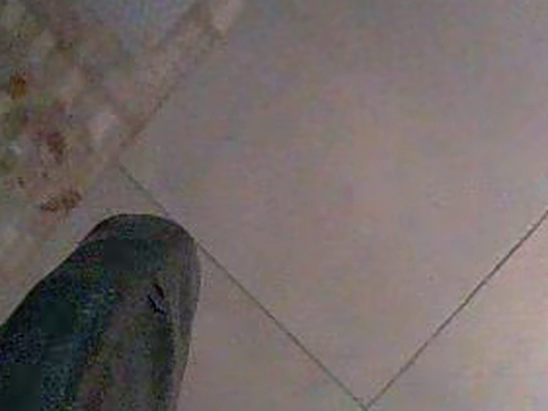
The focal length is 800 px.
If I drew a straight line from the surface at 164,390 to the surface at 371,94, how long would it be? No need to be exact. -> 22 in or so.
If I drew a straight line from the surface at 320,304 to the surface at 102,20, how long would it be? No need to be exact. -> 13 in or so.
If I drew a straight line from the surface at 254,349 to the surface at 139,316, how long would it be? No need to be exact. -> 25 in or so.
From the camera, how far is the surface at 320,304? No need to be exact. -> 26 in from the camera.
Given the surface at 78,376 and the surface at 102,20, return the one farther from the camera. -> The surface at 102,20 is deeper.
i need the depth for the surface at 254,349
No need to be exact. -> That's 28 in.
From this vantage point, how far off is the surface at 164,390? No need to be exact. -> It's about 4 in away.
